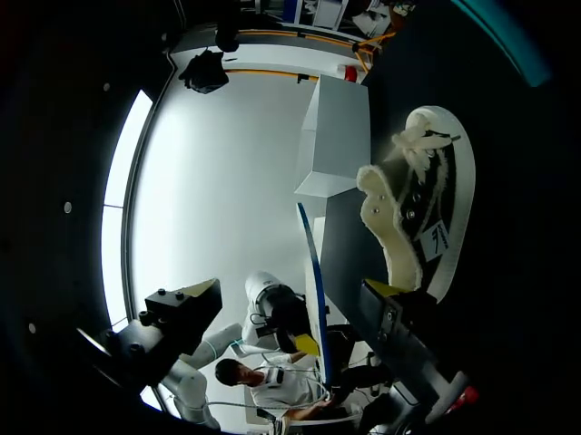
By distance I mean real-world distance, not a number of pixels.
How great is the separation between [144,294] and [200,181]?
134.5cm

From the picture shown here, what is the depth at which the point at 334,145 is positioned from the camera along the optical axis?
40.6cm

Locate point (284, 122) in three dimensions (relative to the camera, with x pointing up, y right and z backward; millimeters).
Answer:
(867, -71, -1631)

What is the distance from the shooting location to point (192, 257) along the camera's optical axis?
4.961 feet

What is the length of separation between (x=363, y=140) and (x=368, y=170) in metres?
0.289

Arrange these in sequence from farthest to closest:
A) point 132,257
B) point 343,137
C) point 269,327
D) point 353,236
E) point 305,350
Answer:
point 132,257, point 353,236, point 343,137, point 269,327, point 305,350

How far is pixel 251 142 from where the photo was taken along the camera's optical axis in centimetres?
160.9

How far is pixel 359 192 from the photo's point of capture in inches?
18.38

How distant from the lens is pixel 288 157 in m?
1.635

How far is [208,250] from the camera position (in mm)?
1531

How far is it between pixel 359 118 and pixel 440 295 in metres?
0.425

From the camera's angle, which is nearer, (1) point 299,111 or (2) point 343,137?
(2) point 343,137

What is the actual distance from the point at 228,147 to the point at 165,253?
1.155 metres

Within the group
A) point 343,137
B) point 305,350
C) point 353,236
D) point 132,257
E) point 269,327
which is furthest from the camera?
point 132,257

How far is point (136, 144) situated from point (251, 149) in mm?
1228

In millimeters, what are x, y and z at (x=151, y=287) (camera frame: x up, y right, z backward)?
(-726, -1422, -1437)

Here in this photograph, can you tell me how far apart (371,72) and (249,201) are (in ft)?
4.488

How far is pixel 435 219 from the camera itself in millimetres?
150

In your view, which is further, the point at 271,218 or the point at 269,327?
the point at 271,218

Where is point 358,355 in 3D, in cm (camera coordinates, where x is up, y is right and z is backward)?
(-129.2, 60.8, -133.4)

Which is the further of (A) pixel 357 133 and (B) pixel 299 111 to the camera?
(B) pixel 299 111

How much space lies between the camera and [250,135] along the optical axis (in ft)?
5.275

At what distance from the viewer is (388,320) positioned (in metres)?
0.071
